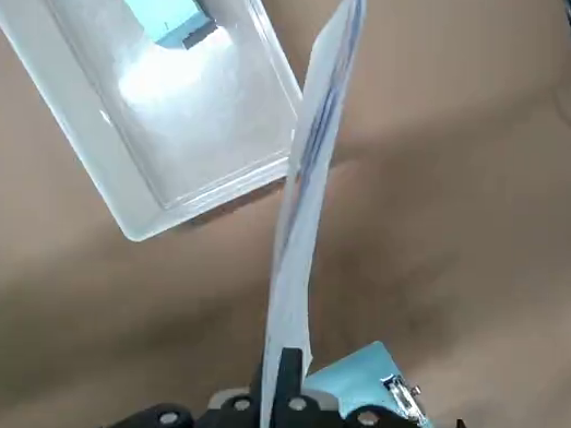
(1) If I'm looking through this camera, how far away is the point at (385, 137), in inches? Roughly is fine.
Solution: Seen from the camera, the point at (385, 137) lies at a depth of 21 in.
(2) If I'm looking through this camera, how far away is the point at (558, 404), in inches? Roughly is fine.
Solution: Seen from the camera, the point at (558, 404) lies at a depth of 25 in.
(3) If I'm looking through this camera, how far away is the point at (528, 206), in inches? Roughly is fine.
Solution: Seen from the camera, the point at (528, 206) lies at a depth of 22 in.
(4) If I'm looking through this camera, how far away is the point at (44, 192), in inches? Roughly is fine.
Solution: Seen from the camera, the point at (44, 192) lies at a depth of 22 in.
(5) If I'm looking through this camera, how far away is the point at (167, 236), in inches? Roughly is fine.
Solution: Seen from the camera, the point at (167, 236) lies at a depth of 23 in.
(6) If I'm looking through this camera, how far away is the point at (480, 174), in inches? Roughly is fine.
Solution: Seen from the camera, the point at (480, 174) lies at a depth of 22 in.
